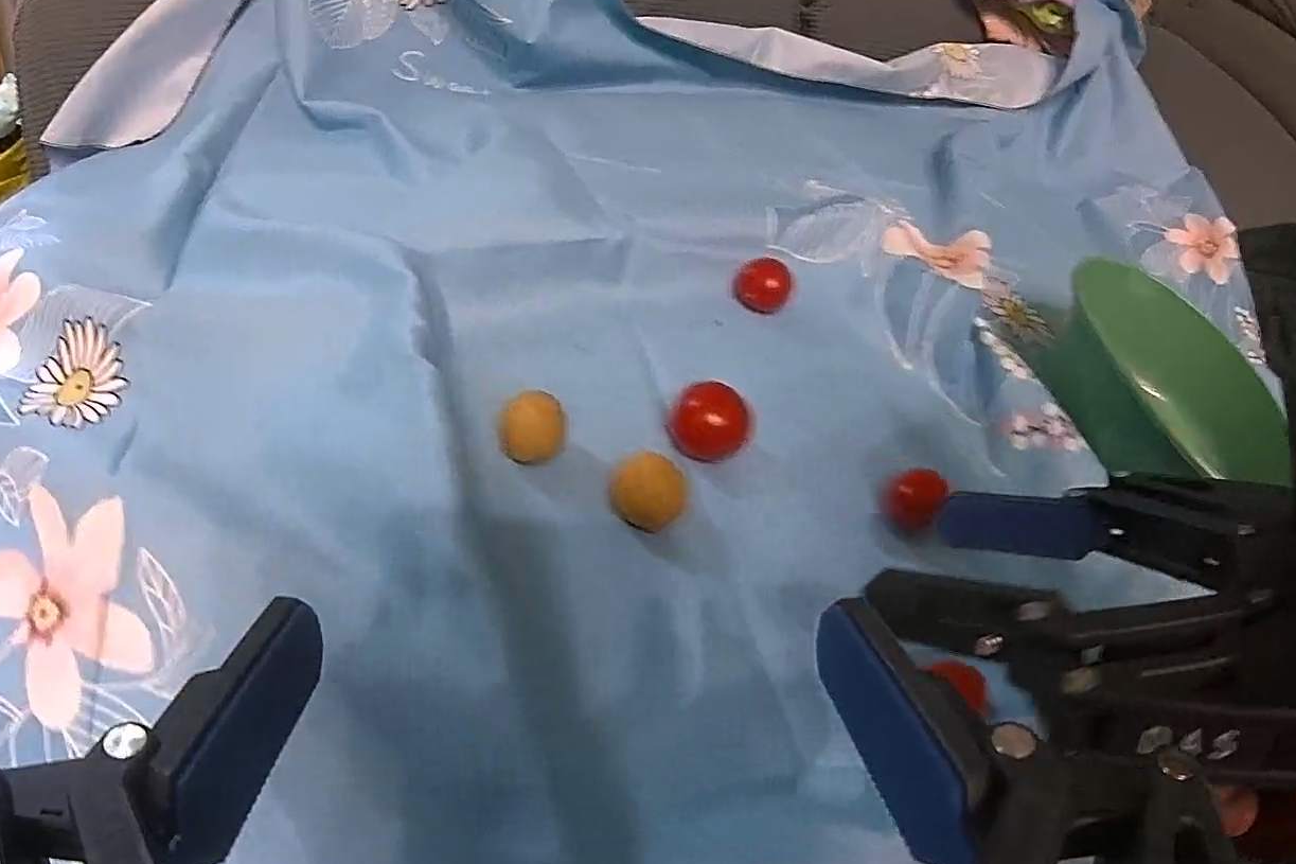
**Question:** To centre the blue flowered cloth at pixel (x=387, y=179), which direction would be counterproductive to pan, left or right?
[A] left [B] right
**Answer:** [B]

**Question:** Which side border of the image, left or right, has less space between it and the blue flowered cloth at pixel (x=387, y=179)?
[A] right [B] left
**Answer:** [B]

